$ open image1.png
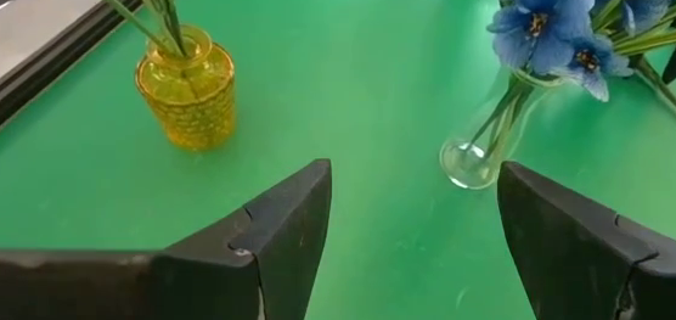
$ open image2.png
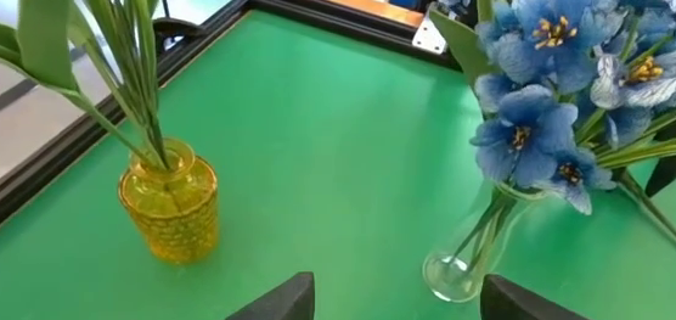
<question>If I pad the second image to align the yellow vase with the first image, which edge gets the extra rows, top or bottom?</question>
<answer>bottom</answer>
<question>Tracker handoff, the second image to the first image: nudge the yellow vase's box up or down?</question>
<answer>up</answer>
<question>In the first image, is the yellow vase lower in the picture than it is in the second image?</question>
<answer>no</answer>
